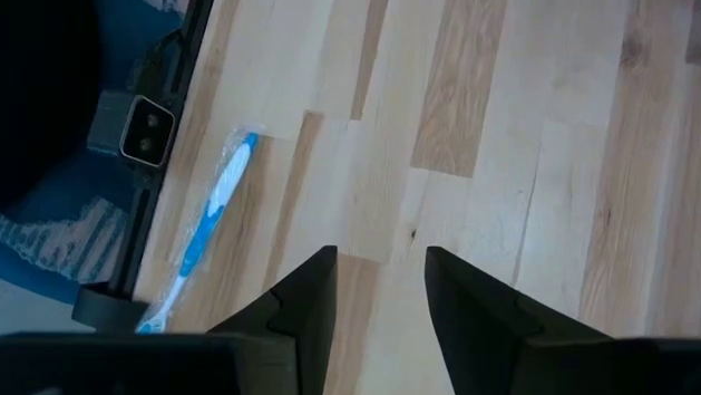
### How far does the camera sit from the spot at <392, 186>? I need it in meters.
0.269 m

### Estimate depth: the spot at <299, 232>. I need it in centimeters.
27.0 cm

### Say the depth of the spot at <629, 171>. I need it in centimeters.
25.7 cm

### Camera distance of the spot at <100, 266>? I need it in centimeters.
49.3 cm

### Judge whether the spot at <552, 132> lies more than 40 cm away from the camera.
Nope

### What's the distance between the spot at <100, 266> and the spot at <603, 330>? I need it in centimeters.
57.6 cm

